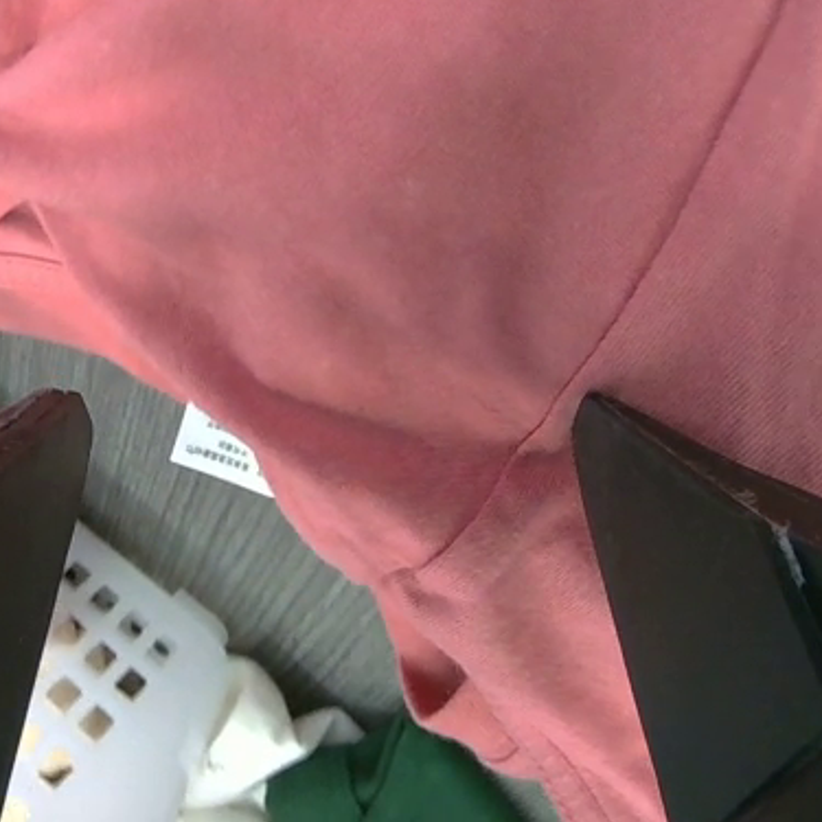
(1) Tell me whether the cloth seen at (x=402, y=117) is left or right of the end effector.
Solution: right
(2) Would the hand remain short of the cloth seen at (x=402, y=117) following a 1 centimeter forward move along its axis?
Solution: yes
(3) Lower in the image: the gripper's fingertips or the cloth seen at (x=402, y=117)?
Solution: the gripper's fingertips
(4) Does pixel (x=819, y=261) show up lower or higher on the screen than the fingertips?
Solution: higher
